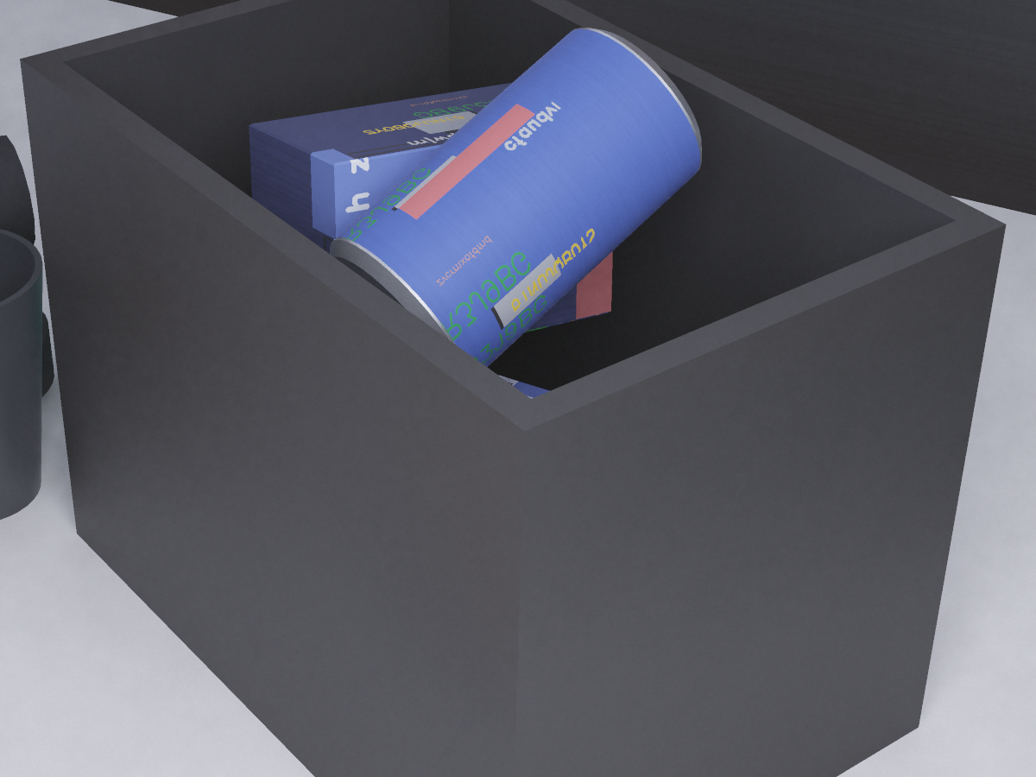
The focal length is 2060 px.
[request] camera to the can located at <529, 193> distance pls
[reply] 0.672 m.
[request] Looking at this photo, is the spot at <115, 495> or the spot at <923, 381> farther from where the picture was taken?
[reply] The spot at <115, 495> lies farther out.
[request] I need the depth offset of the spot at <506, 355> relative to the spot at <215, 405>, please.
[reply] Looks like 0.195 m.
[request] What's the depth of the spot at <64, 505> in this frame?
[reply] It's about 0.898 m away.
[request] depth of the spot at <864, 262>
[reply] 0.647 m, roughly.
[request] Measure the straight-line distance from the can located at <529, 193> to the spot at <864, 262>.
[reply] About 0.111 m apart.
